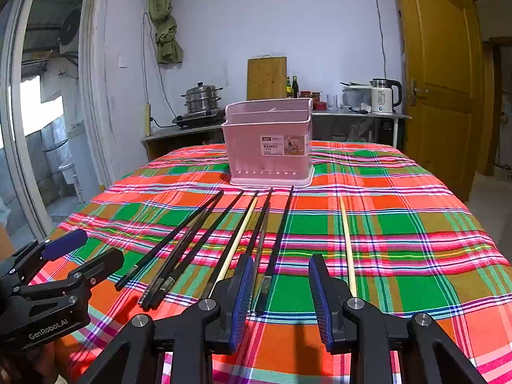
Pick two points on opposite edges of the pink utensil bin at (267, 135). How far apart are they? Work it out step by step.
Actual span ≈ 14.2 cm
Edges: (225, 143), (310, 142)
Span in pixels = √((310 − 225)² + (143 − 142)²) = 85 px
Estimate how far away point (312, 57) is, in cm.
150.1
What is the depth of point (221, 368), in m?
0.12
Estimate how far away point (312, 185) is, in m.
0.38
